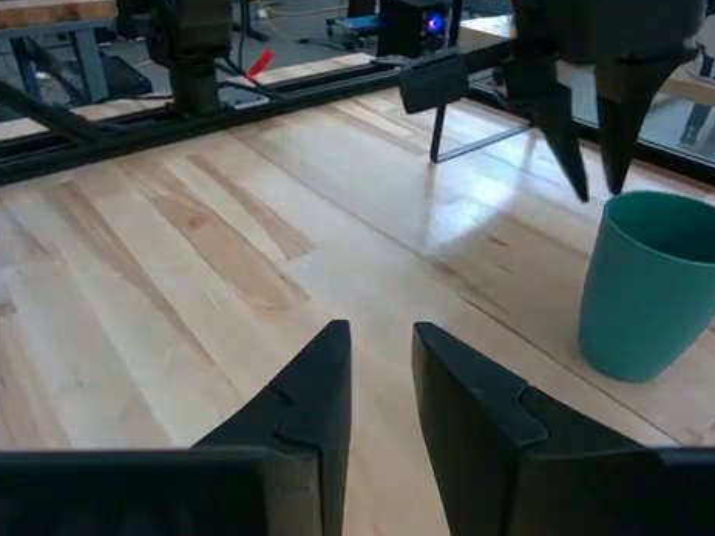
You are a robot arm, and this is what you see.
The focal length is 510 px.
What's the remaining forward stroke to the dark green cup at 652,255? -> 14.4 centimetres.
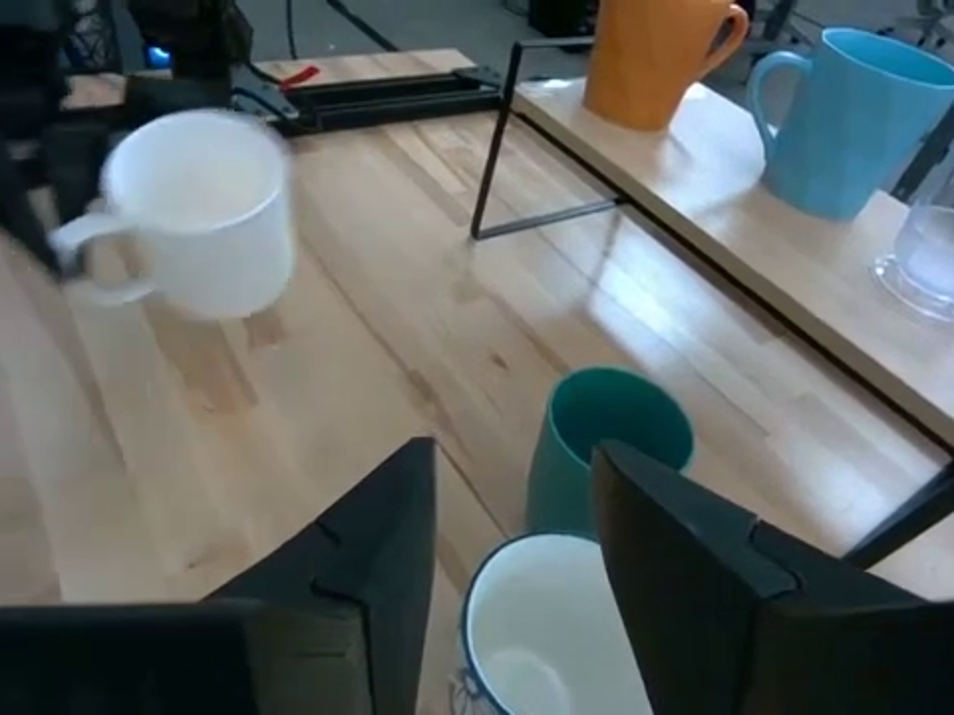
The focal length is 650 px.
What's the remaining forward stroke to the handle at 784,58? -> 35.4 centimetres.
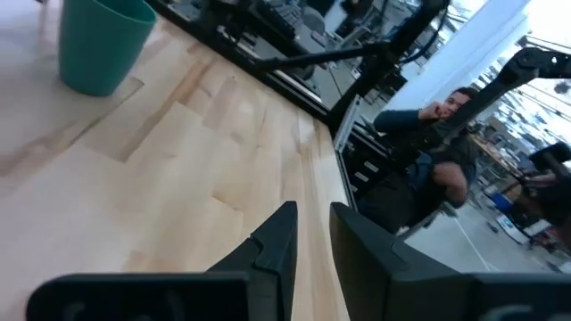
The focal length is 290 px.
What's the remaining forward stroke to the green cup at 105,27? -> 18.7 centimetres.
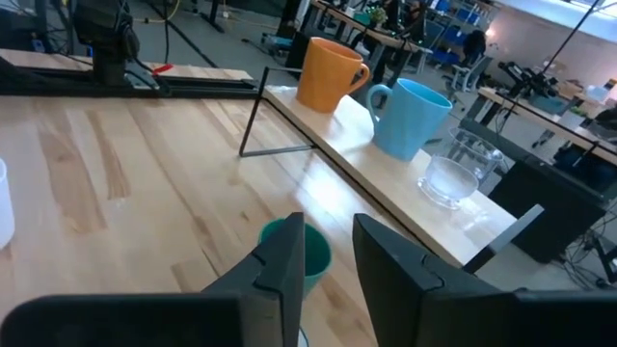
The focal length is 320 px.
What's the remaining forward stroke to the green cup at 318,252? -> 19.8 centimetres.
